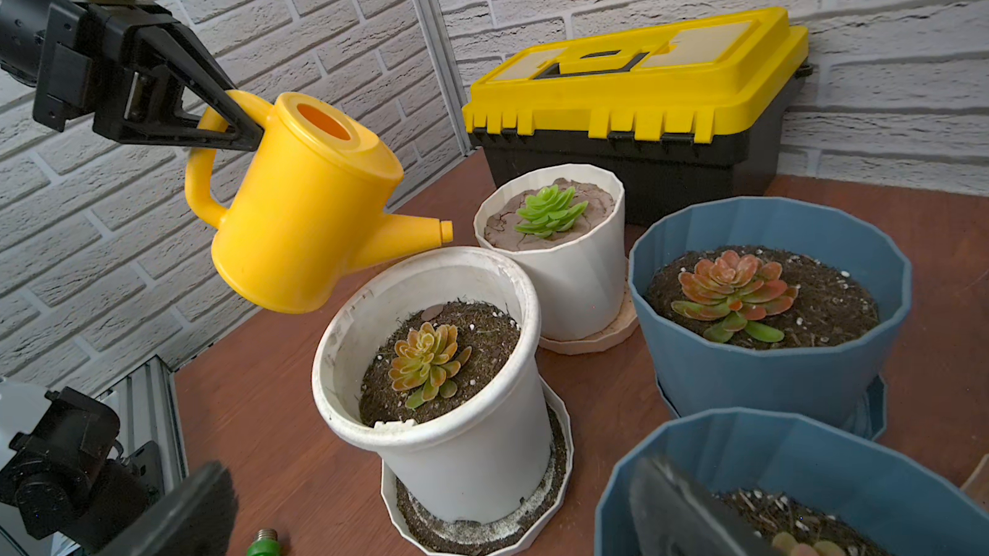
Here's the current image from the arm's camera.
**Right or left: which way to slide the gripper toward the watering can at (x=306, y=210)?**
left

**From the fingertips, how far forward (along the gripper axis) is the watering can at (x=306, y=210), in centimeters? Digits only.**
18.3

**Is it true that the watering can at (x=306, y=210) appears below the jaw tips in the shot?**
no

